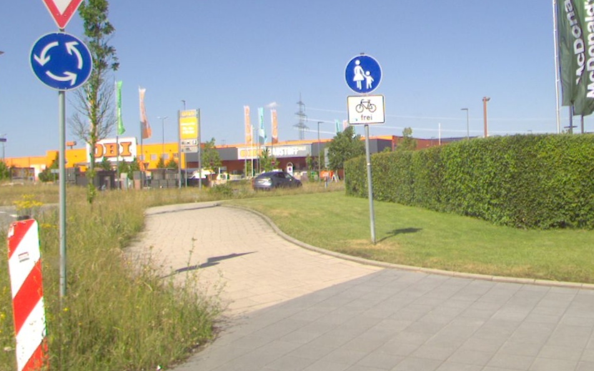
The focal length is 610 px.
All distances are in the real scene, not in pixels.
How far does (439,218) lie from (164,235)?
5.92m

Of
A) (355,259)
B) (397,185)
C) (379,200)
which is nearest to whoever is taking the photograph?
(355,259)

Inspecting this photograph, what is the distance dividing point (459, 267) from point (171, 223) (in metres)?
9.73

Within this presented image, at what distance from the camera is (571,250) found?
8.33m

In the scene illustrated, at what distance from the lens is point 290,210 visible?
1711cm

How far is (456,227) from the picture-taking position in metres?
12.0

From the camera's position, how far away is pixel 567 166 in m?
10.2

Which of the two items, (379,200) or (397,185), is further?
(379,200)

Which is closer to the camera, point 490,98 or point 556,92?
point 556,92

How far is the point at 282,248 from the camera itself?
10.1m

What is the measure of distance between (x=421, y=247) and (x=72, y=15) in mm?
5609

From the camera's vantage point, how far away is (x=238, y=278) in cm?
789

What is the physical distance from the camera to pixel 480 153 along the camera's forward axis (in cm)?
1233

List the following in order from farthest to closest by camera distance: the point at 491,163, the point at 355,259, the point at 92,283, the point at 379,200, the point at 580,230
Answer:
the point at 379,200 → the point at 491,163 → the point at 580,230 → the point at 355,259 → the point at 92,283

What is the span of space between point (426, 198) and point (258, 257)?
7965mm

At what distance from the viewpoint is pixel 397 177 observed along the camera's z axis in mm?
18765

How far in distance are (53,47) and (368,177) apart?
16472 millimetres

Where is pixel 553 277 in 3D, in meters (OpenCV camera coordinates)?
(2.89, 1.00, 6.65)

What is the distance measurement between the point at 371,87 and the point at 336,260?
2652 millimetres

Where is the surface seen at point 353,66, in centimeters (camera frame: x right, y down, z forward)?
(90, -179, 954)

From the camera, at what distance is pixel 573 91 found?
72.1ft

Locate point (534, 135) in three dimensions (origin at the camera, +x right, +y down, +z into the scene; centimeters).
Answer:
(434, -86, 1076)

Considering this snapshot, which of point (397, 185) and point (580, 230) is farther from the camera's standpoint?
point (397, 185)
